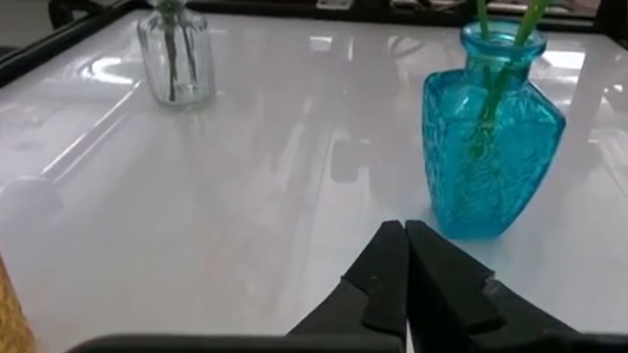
foreground pick, the surface at 59,70 vs the surface at 581,231:
The surface at 581,231
distance camera to the surface at 498,104:
23.5 centimeters
lens-to-surface at 457,91 distance:
24.8 centimeters
measured depth of the surface at 200,274:
27.3 centimeters
nearer the camera, the surface at 374,257 or the surface at 532,224:
The surface at 374,257
